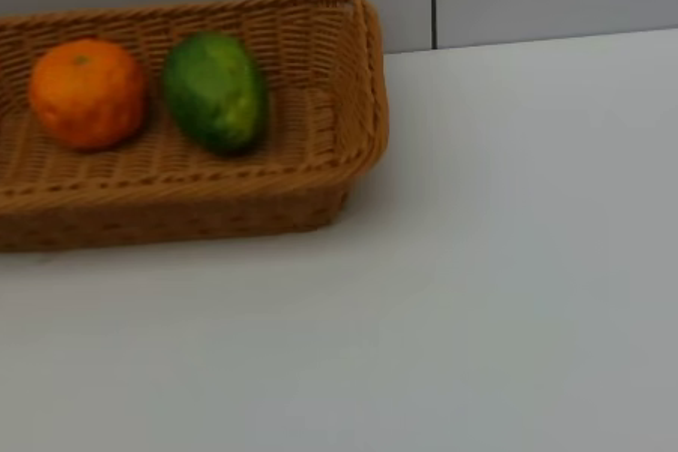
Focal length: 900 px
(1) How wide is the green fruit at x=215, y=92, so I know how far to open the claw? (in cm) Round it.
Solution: 6 centimetres.
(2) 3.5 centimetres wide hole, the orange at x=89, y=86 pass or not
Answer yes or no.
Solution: No.
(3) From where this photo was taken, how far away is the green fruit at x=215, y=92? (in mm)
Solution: 556 millimetres.
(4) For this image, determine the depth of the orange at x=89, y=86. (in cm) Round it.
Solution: 57 centimetres.
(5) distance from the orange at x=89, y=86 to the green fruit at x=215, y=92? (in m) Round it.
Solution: 0.08 metres.
